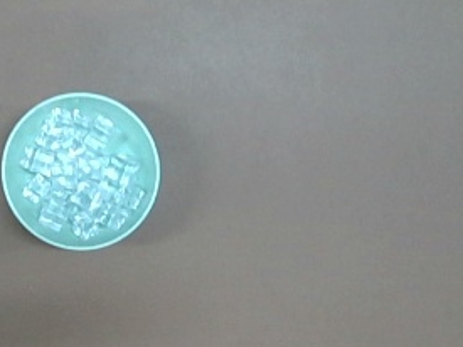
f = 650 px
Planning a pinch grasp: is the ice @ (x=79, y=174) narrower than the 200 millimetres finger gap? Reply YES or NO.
YES
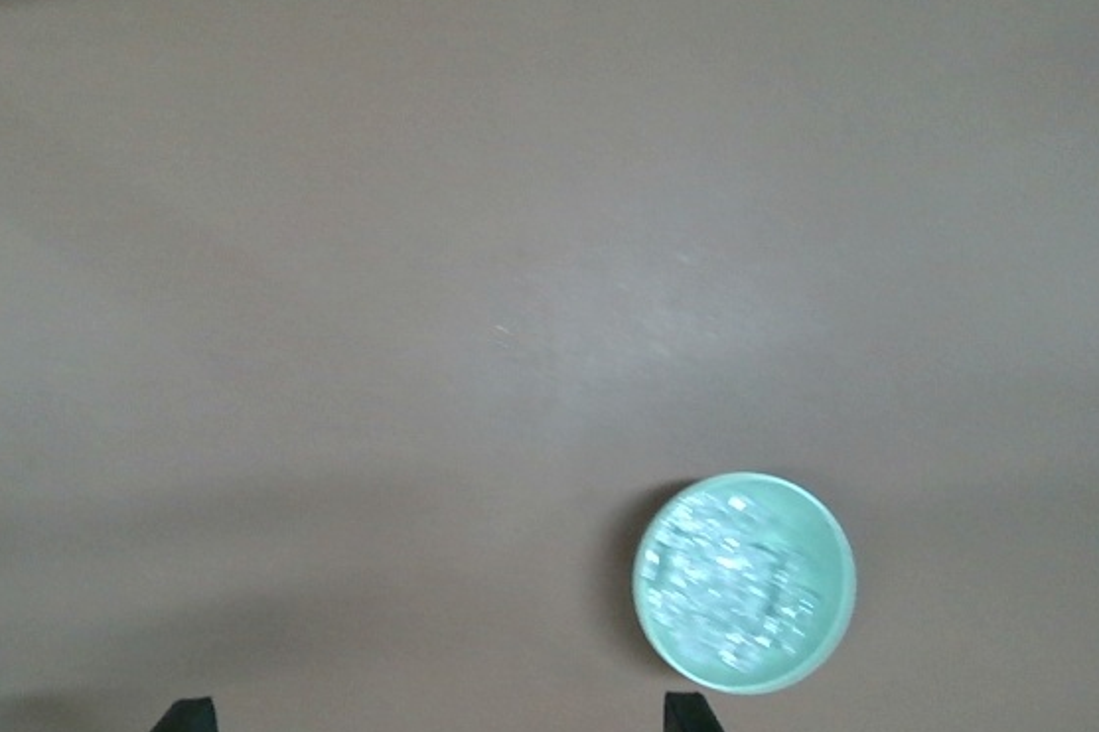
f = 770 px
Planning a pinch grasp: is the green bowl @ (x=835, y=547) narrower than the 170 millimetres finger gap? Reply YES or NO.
YES
